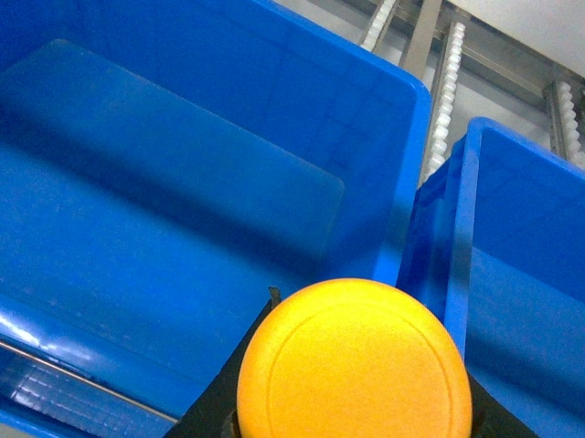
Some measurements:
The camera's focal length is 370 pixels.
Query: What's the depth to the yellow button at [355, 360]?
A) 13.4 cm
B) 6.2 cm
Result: B) 6.2 cm
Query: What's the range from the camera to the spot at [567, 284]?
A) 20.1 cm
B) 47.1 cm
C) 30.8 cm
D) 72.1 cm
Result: B) 47.1 cm
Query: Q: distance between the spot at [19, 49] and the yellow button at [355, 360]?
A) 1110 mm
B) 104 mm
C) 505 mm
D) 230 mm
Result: C) 505 mm
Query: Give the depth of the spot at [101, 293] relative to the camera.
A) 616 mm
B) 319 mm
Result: B) 319 mm
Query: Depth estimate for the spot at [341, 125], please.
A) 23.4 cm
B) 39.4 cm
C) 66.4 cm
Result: B) 39.4 cm
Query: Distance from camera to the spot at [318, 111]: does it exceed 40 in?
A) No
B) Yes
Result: A) No
